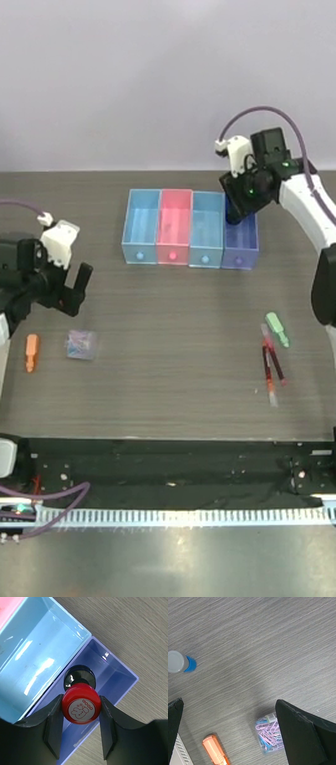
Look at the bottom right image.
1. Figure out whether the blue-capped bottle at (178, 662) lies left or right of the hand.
left
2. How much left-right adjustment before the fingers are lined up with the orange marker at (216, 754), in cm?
left by 2.7 cm
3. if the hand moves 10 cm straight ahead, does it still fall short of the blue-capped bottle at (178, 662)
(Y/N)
N
